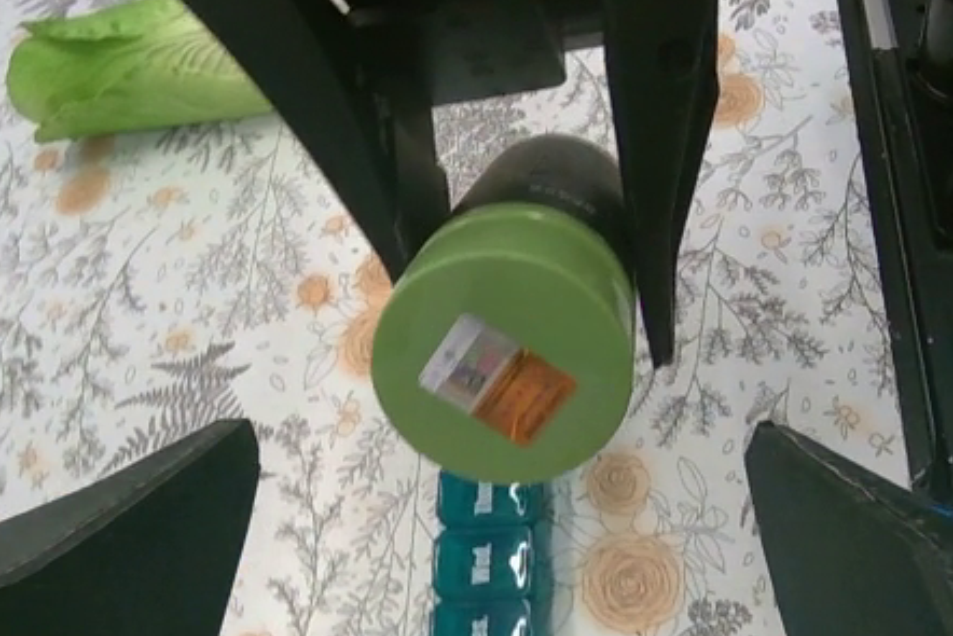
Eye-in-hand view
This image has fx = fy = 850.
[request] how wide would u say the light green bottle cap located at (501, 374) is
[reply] 4.7 cm
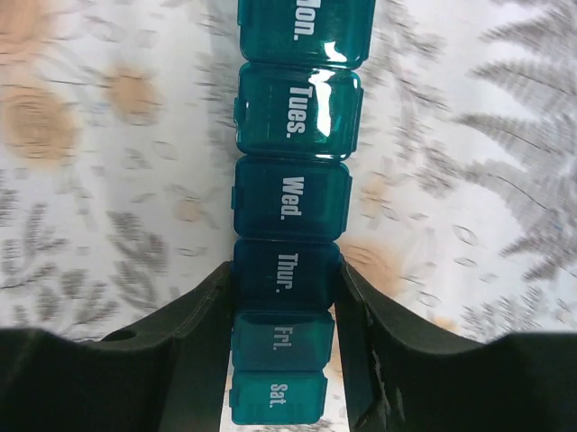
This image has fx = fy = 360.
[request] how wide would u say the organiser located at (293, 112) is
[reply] 2.7 cm
